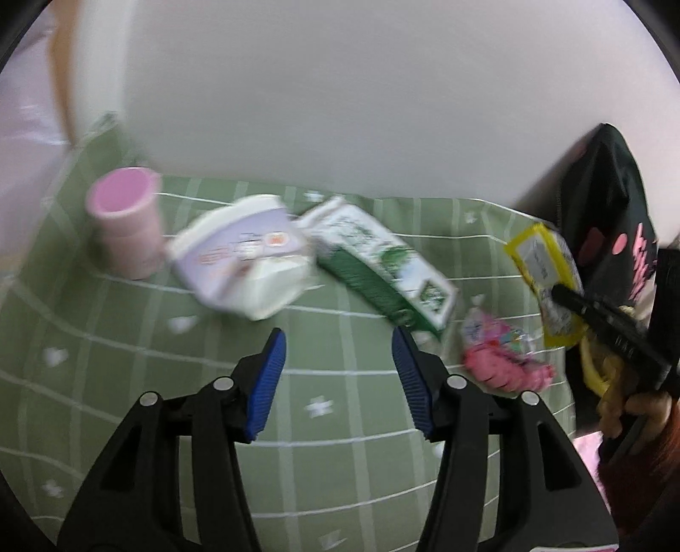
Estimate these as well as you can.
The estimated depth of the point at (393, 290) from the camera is 20.3 cm.
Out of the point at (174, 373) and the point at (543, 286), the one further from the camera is the point at (543, 286).
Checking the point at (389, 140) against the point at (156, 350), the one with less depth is the point at (156, 350).
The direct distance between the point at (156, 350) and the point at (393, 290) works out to 17.8 cm.
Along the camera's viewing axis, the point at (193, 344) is 14.5 cm out.
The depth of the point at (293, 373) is 16.3 cm.
